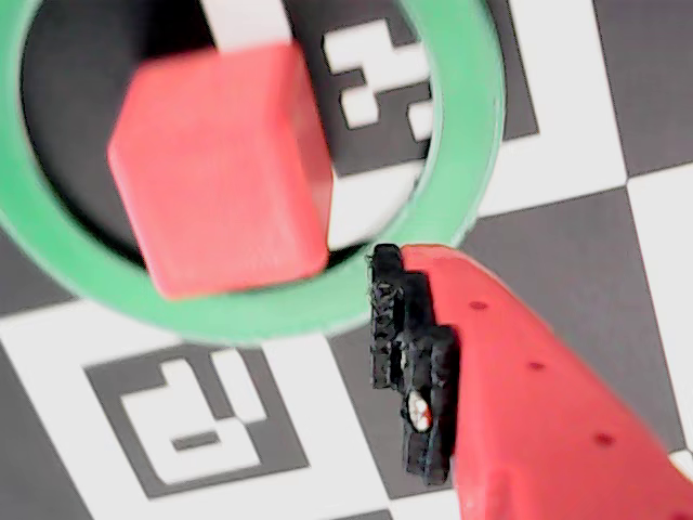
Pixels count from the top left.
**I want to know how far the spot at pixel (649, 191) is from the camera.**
About 8.1 inches.

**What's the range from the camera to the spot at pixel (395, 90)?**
About 7.6 inches.

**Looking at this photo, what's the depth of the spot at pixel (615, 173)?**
About 8.0 inches.

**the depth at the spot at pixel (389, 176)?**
About 8.1 inches.

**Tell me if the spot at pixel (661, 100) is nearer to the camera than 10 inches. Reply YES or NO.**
YES.

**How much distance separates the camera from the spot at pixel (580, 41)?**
About 7.4 inches.

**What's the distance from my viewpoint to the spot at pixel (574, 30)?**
About 7.4 inches.

